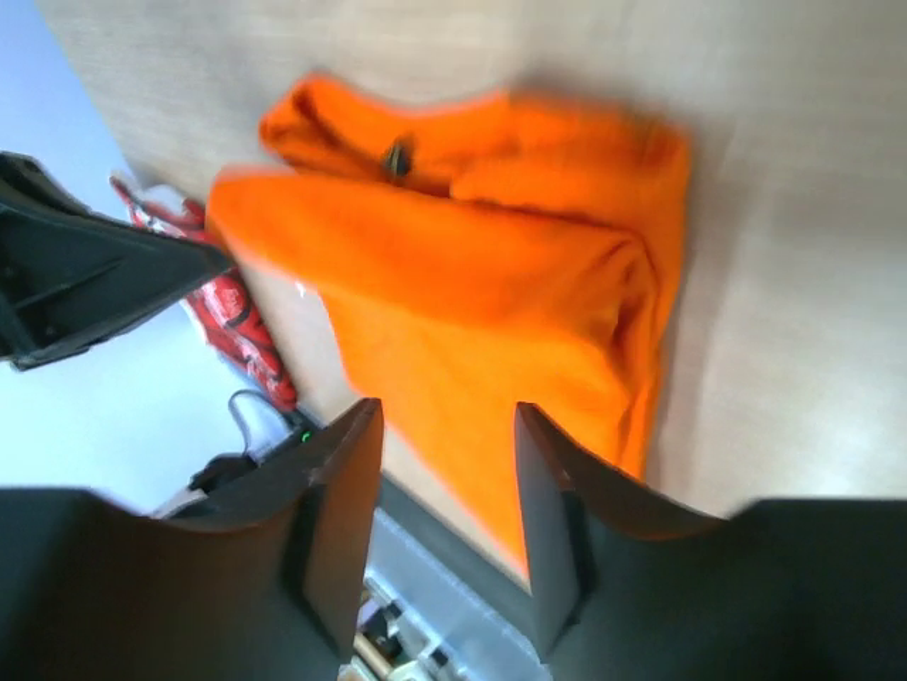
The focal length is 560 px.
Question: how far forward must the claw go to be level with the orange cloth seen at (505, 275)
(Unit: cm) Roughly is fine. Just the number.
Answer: 5

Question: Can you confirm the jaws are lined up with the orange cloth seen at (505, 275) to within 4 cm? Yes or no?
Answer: Yes.

